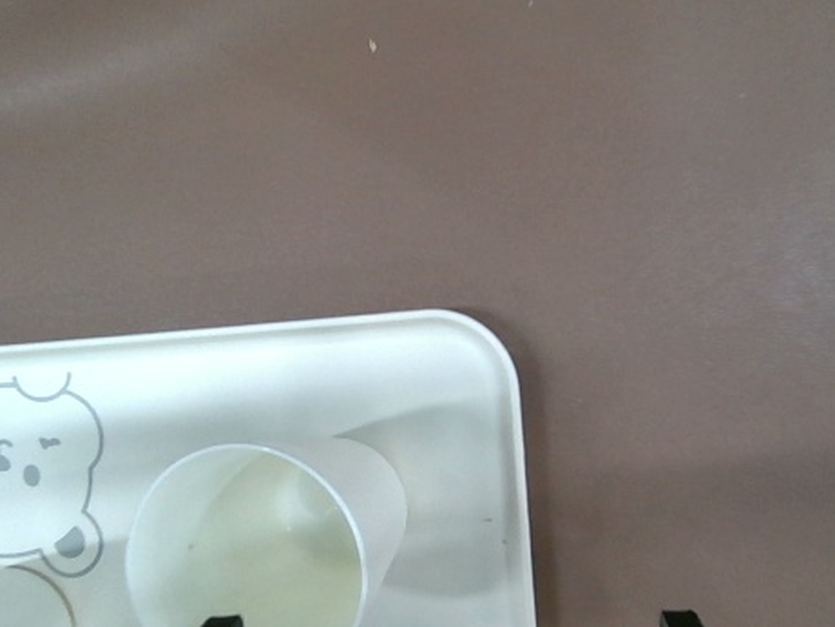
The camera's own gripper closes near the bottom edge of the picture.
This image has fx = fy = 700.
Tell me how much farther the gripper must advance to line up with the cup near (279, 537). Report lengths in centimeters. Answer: 12.3 centimeters
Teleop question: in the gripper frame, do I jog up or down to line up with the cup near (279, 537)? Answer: down
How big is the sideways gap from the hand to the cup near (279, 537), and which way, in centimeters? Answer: 7.8 centimeters left
